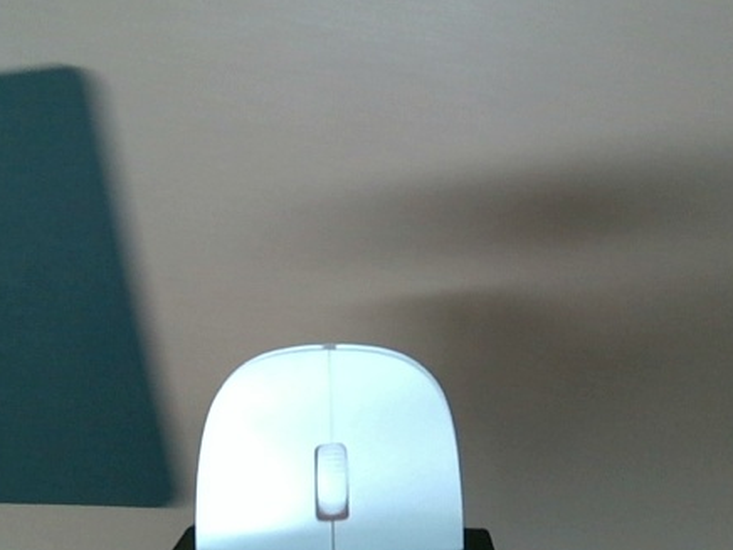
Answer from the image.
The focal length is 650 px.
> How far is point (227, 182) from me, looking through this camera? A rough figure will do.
about 27 centimeters
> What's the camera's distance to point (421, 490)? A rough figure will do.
about 14 centimeters
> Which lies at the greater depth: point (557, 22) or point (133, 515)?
point (133, 515)
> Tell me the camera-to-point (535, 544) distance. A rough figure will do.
about 29 centimeters
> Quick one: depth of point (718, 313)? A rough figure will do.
about 25 centimeters
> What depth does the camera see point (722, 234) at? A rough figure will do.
about 24 centimeters
